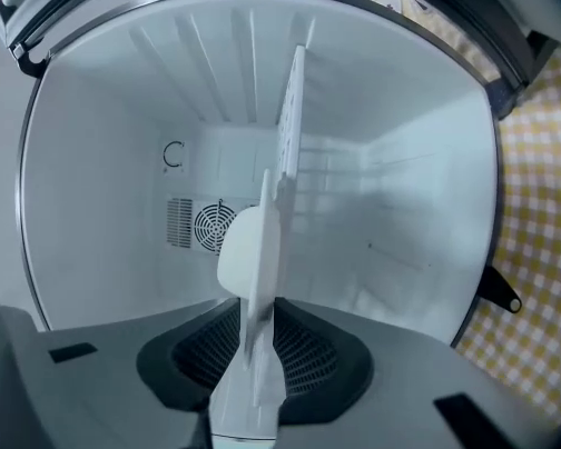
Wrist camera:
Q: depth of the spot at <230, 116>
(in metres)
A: 0.212
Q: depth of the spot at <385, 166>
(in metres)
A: 0.233
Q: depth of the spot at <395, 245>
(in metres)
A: 0.211
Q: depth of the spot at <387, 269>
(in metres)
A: 0.219
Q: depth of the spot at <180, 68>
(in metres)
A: 0.105
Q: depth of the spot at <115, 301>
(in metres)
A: 0.167
